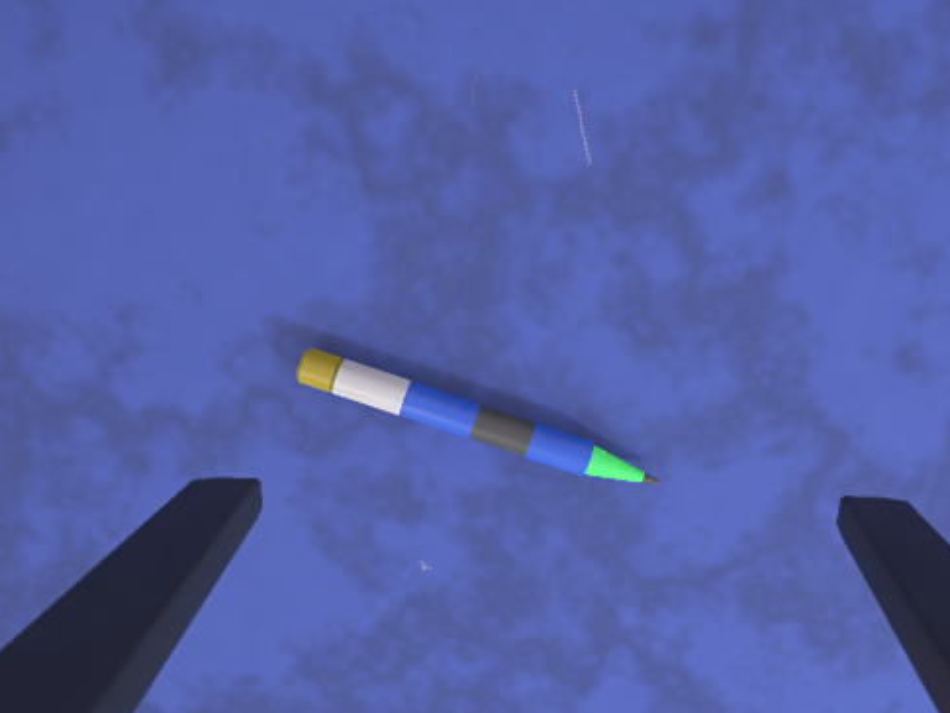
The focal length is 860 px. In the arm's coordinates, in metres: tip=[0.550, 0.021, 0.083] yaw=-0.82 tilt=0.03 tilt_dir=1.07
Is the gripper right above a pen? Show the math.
Pen: at (461, 416)
Where the gripper would land: (562, 271)
Error right in the picture ≈ -0.025 m
Error up in the picture ≈ -0.038 m
Picture right, in the arm's axes = (cos(yaw), sin(yaw)) = (cos(-0.82), sin(-0.82)) = (0.682, -0.731)
Picture up, in the arm's axes = (-sin(yaw), cos(yaw)) = (0.731, 0.682)
Move = error right × picture right + error up × picture up = -0.025 × (0.682, -0.731) + (-0.038) × (0.731, 0.682) = (-0.045, -0.008) m
Goal = tip + move = (0.550, 0.021) + (-0.045, -0.008) = (0.505, 0.013) m
Distance to move = √((-0.045)² + (-0.008)²) = 0.046 m
Lined up (within 0.02 m)? 0.046 ≥ 0.02, so no
